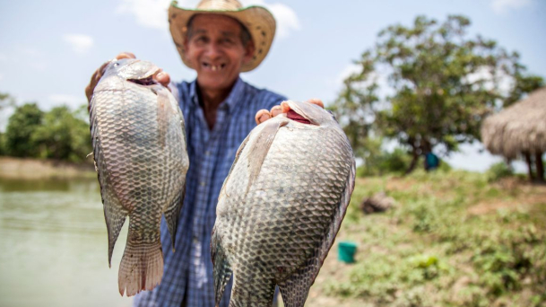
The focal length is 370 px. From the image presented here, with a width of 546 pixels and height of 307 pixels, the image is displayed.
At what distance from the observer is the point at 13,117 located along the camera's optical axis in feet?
148

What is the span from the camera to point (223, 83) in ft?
8.74

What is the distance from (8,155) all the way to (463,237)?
51258 mm

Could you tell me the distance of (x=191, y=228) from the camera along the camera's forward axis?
2.54 m

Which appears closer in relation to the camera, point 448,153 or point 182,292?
point 182,292

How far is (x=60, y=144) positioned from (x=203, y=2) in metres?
46.1

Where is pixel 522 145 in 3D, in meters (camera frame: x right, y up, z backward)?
(8.50, 0.26, -12.84)

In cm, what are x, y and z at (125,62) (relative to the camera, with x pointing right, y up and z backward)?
(-73, 45, -181)

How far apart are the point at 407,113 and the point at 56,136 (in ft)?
126

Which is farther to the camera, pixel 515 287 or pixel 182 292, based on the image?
pixel 515 287

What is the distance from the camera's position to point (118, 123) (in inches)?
63.2

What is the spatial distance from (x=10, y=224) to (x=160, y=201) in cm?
1535

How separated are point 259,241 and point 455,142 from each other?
21.0 metres

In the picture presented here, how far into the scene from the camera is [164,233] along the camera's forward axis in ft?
8.34

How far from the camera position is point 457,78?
65.4 ft

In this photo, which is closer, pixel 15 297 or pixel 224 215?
pixel 224 215

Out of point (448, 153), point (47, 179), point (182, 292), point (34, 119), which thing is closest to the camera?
point (182, 292)

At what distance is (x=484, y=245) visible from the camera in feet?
19.9

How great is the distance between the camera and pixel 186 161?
170cm

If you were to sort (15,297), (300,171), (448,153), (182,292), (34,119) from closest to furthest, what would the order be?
(300,171) < (182,292) < (15,297) < (448,153) < (34,119)

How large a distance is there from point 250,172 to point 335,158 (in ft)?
1.12

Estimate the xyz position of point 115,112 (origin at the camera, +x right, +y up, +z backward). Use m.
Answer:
(-0.70, 0.18, -1.62)

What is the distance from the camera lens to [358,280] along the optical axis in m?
6.20
